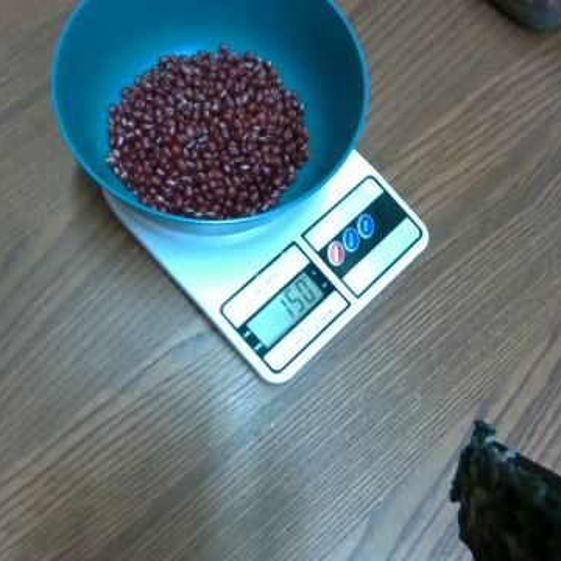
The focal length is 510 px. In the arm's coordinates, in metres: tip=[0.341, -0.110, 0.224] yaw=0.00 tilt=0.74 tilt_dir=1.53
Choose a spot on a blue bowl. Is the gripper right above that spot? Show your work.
Blue bowl: at (122, 31)
Spot straight below the gripper: (207, 438)
Offset right in the image ~ -0.056 m
Offset up in the image ~ 0.234 m
Image right, in the arm's axes = (cos(yaw), sin(yaw)) = (cos(0.00), sin(0.00)) = (1.000, 0.000)
Image up, in the arm's axes = (-sin(yaw), cos(yaw)) = (0.000, 1.000)
Move = offset right * image right + offset up * image up = -0.056 * (1.000, 0.000) + 0.234 * (0.000, 1.000) = (-0.056, 0.234) m
New position = tip + move = (0.341, -0.110) + (-0.056, 0.234) = (0.285, 0.124) m
Distance to move = sqrt((-0.056)**2 + 0.234**2) = 0.241 m
Lined up (within 0.02 m)? 0.241 >= 0.02, so no
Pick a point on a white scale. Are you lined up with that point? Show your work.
White scale: at (281, 279)
Spot straight below the gripper: (207, 438)
Offset right in the image ~ 0.045 m
Offset up in the image ~ 0.098 m
Image right, in the arm's axes = (cos(yaw), sin(yaw)) = (cos(0.00), sin(0.00)) = (1.000, 0.000)
Image up, in the arm's axes = (-sin(yaw), cos(yaw)) = (0.000, 1.000)
Move = offset right * image right + offset up * image up = 0.045 * (1.000, 0.000) + 0.098 * (0.000, 1.000) = (0.045, 0.098) m
New position = tip + move = (0.341, -0.110) + (0.045, 0.098) = (0.386, -0.012) m
Distance to move = sqrt(0.045**2 + 0.098**2) = 0.108 m
Lined up (within 0.02 m)? 0.108 >= 0.02, so no
